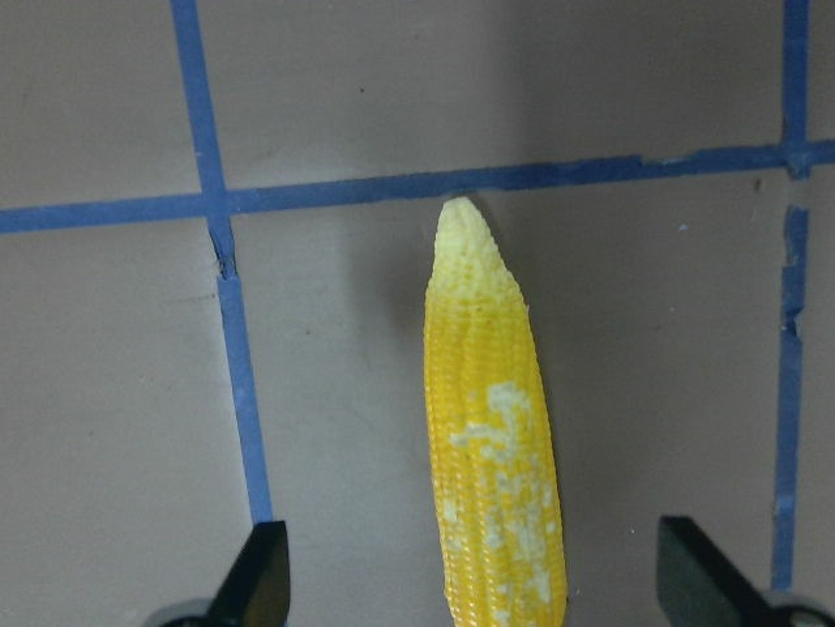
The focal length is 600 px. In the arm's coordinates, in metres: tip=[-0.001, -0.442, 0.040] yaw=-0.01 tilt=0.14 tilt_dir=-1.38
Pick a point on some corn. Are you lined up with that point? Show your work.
Corn: pixel (493, 473)
Going straight down, the gripper lands at: (455, 464)
Error right in the picture ≈ 0.012 m
Error up in the picture ≈ -0.003 m
Picture right, in the arm's axes = (cos(yaw), sin(yaw)) = (cos(-0.01), sin(-0.01)) = (1.000, -0.010)
Picture up, in the arm's axes = (-sin(yaw), cos(yaw)) = (0.010, 1.000)
Move = error right × picture right + error up × picture up = 0.012 × (1.000, -0.010) + (-0.003) × (0.010, 1.000) = (0.012, -0.003) m
Target = tip + move = (-0.001, -0.442) + (0.012, -0.003) = (0.011, -0.445) m
Distance to move = √(0.012² + (-0.003)²) = 0.012 m
Lined up (within 0.02 m)? 0.012 < 0.02, so yes
